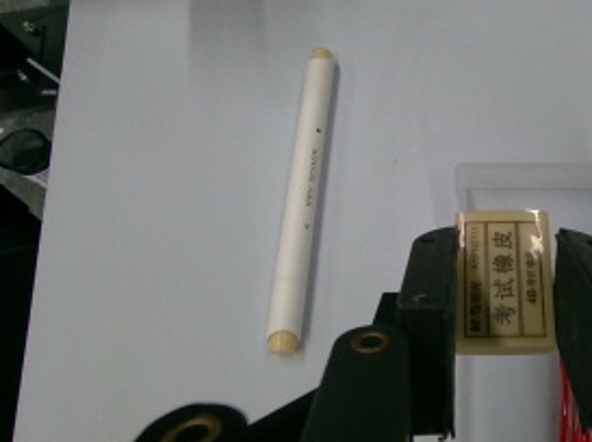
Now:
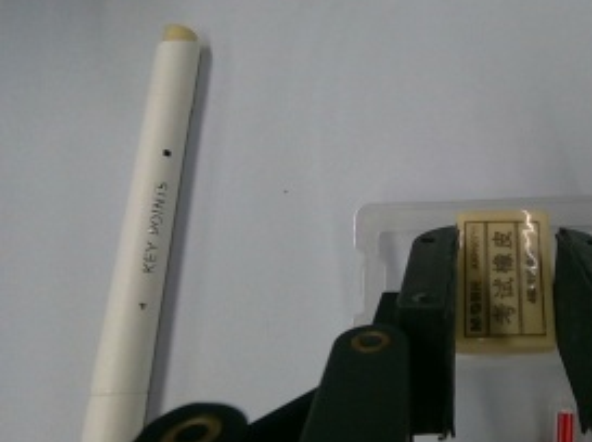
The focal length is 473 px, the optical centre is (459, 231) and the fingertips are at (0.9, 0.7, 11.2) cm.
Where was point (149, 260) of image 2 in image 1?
[310, 197]
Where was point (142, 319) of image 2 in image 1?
[306, 236]
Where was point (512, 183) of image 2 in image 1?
[549, 152]
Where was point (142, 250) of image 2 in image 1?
[305, 191]
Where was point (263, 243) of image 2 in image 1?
[381, 194]
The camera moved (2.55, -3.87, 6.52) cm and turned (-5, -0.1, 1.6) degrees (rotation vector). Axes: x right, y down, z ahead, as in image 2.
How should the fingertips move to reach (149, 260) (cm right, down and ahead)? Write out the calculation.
In image 1: (310, 197)
Lens distortion: small
With the camera's turn undone = (310, 197) rotated by (5, 0.1, -1.6) degrees = (308, 159)
Shift in x = 308 - 149 = 159 px
Pixels from centre = 308 - 459 = -151 px
Depth = (focal length * move right - pixels from centre * move ahead) / shift = (473 * 2.55 - (-151) * 6.52) / 159 = (1206.15 - (-984.52)) / 159 = 2190.67 / 159 = 13.8 cm
Right of the camera = (x - centre x) * depth / focal length = (149 - 459) * 13.8 / 473 = -9.0 cm
Down from the camera = (y - centre y) * depth / focal length = (260 - 231) * 13.8 / 473 = 0.8 cm
From the fingertips = (right, down, depth) - fingertips = (-9.0, 0.8, 13.8) - (0.9, 0.7, 11.2) = (-9.9, 0.1, 2.6) cm
Between the fingers? no
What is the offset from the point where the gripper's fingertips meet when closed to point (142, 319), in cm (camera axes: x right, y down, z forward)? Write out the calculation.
In image 1: (306, 236)
Lens distortion: small
With the camera's turn undone = (306, 236) rotated by (5, 0.1, -1.6) degrees = (306, 199)
Shift in x = 306 - 142 = 164 px
Pixels from centre = 306 - 459 = -153 px
Depth = (focal length * move right - pixels from centre * move ahead) / shift = (473 * 2.55 - (-153) * 6.52) / 164 = (1206.15 - (-997.56)) / 164 = 2203.71 / 164 = 13.4 cm
Right of the camera = (x - centre x) * depth / focal length = (142 - 459) * 13.4 / 473 = -9.0 cm
Down from the camera = (y - centre y) * depth / focal length = (319 - 231) * 13.4 / 473 = 2.5 cm
From the fingertips = (right, down, depth) - fingertips = (-9.0, 2.5, 13.4) - (0.9, 0.7, 11.2) = (-9.9, 1.8, 2.2) cm
Between the fingers? no
